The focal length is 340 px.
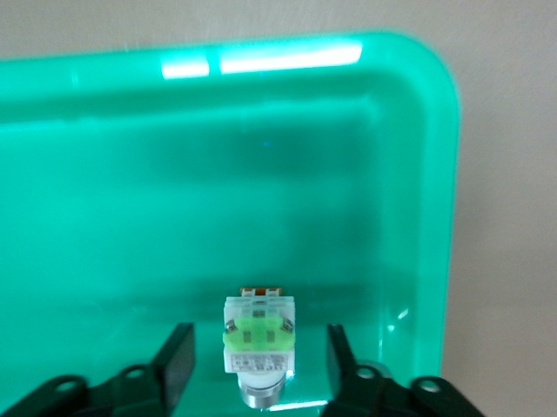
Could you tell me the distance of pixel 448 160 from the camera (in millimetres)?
149

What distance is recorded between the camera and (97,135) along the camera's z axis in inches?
6.52

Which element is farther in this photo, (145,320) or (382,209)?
(145,320)

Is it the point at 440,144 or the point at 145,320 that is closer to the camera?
the point at 440,144

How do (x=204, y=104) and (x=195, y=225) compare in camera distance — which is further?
(x=195, y=225)

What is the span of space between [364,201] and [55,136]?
16.0 centimetres

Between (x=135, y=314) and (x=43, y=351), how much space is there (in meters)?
0.07

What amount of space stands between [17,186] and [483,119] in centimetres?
24.3

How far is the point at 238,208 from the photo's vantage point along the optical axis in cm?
18.1

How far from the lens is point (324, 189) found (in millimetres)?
178

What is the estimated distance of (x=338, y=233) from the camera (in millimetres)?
185

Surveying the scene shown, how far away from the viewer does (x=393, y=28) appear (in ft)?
0.51

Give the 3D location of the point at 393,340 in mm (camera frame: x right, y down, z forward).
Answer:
(66, 75, 196)

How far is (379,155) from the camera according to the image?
0.17 metres

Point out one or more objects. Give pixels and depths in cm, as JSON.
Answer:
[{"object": "green tray", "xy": [104, 175], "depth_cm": 17.4}]

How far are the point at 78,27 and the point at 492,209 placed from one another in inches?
9.02

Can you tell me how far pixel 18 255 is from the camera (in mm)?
187

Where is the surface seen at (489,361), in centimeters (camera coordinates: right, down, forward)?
(13.7, 9.9, 22.0)
